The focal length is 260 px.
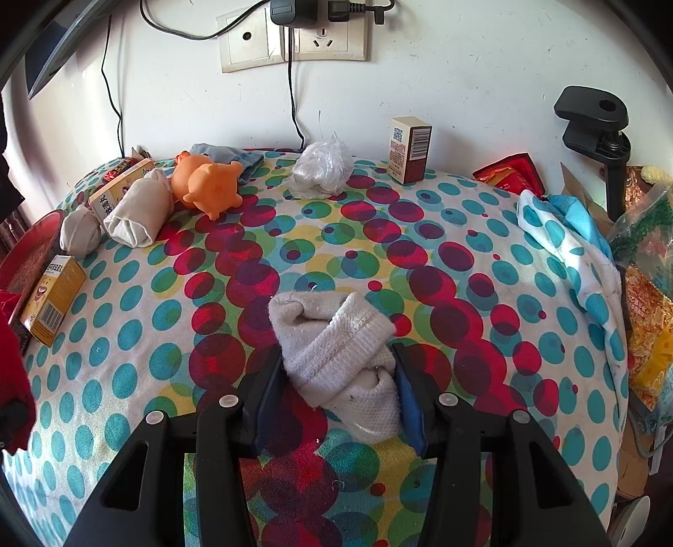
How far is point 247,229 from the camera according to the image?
18.3cm

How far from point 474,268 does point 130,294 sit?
245 millimetres

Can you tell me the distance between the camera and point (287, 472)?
0.090 metres

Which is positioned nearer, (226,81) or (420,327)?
(420,327)

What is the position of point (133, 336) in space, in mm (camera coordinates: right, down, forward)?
(-128, 33, 125)

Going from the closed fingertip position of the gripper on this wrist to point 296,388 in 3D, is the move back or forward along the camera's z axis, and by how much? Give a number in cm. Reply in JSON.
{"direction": "back", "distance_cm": 3.2}

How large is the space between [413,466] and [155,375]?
139 mm

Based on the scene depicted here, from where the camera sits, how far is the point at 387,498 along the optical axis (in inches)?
3.20

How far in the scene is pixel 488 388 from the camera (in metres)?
0.108

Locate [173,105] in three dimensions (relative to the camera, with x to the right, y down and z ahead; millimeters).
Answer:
(-240, -264, 256)

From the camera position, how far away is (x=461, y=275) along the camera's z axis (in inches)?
6.07

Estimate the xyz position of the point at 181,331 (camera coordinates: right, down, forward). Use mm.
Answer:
(-90, 27, 130)

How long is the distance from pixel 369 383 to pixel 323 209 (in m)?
0.141

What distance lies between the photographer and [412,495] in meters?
0.081

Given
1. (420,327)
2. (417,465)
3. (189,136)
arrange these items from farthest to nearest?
(189,136) > (420,327) > (417,465)

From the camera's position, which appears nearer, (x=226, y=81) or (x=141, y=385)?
(x=141, y=385)

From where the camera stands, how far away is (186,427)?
6.2 centimetres

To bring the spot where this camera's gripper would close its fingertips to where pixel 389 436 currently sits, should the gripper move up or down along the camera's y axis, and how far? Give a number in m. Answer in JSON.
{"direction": "down", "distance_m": 0.024}

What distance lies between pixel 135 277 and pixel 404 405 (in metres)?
0.199

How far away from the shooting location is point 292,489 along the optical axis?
0.278ft

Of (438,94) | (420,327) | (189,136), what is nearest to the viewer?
(420,327)

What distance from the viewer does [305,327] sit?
0.102 meters

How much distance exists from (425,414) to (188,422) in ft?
0.246

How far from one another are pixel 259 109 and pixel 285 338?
0.308 m

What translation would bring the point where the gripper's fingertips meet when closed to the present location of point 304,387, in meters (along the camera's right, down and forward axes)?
(-0.013, 0.004, -0.034)

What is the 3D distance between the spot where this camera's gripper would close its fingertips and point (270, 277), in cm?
6.3

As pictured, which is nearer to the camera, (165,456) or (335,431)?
(165,456)
